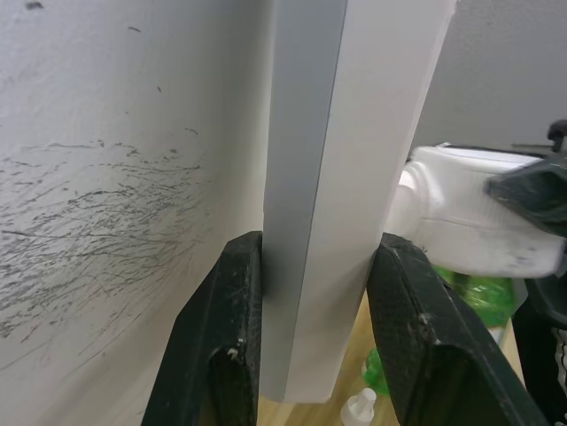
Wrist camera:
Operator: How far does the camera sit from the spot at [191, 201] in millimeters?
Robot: 116
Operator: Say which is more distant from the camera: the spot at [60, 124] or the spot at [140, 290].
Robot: spot at [140, 290]
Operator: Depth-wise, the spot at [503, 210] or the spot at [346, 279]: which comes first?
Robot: spot at [346, 279]
